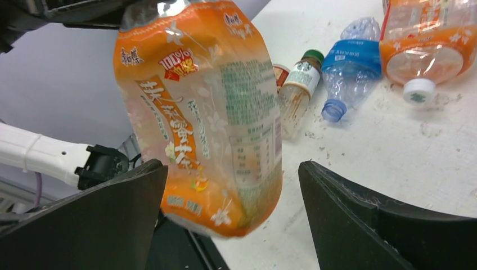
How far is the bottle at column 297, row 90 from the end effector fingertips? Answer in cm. 28.2 cm.
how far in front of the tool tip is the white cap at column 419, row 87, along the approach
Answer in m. 0.139 m.
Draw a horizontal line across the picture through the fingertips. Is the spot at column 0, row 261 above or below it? Below.
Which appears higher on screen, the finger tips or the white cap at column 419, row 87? The white cap at column 419, row 87.
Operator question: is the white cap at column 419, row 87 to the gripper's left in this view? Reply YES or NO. NO.
